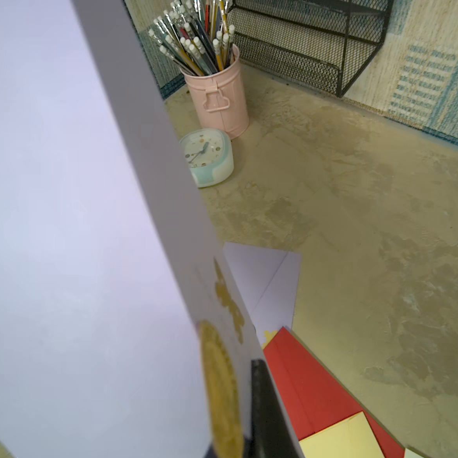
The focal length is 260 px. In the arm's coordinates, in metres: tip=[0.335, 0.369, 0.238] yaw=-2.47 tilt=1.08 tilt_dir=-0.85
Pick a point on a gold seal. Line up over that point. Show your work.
Gold seal: at (221, 397)
Where the gripper would land: (270, 412)
Offset right in the image ≈ -0.004 m
Offset up in the image ≈ -0.007 m (measured parallel to the ground, though from here the point appears above the landing spot)
Image right, in the arm's axes = (cos(yaw), sin(yaw)) = (cos(-2.47), sin(-2.47)) = (-0.783, -0.622)
Image up, in the arm's axes = (-sin(yaw), cos(yaw)) = (0.622, -0.783)
Move = offset right × image right + offset up × image up = -0.004 × (-0.783, -0.622) + (-0.007) × (0.622, -0.783) = (-0.001, 0.008) m
Target = tip + move = (0.335, 0.369) + (-0.001, 0.008) = (0.334, 0.377) m
Length of the move = √((-0.001)² + 0.008²) = 0.008 m
Already lined up (within 0.02 m)? 0.008 < 0.02, so yes
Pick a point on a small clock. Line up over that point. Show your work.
Small clock: at (207, 158)
Where the gripper would land: (270, 412)
Offset right in the image ≈ -0.086 m
Offset up in the image ≈ 0.316 m
Image right, in the arm's axes = (cos(yaw), sin(yaw)) = (cos(-2.47), sin(-2.47)) = (-0.783, -0.622)
Image up, in the arm's axes = (-sin(yaw), cos(yaw)) = (0.622, -0.783)
Move = offset right × image right + offset up × image up = -0.086 × (-0.783, -0.622) + 0.316 × (0.622, -0.783) = (0.264, -0.194) m
Target = tip + move = (0.335, 0.369) + (0.264, -0.194) = (0.599, 0.175) m
Length of the move = √(0.264² + (-0.194)²) = 0.328 m
Already lined up (within 0.02 m)? 0.328 ≥ 0.02, so no
